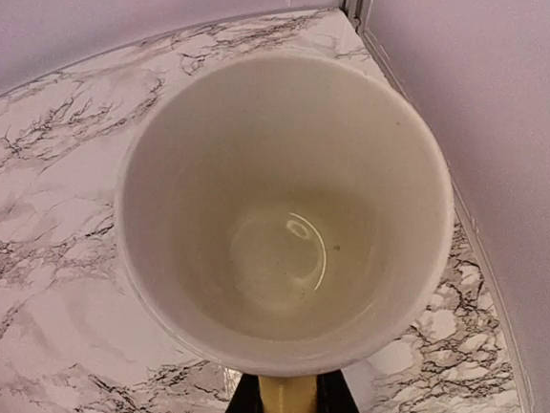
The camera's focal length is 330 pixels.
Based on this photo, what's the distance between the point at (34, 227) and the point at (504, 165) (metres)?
0.400 metres
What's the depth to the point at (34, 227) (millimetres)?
234 millimetres
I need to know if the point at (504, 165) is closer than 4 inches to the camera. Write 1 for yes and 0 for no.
0
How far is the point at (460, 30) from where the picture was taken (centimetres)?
22.5 centimetres
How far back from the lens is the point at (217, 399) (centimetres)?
18.5 centimetres
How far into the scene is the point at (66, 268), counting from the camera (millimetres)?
220 millimetres
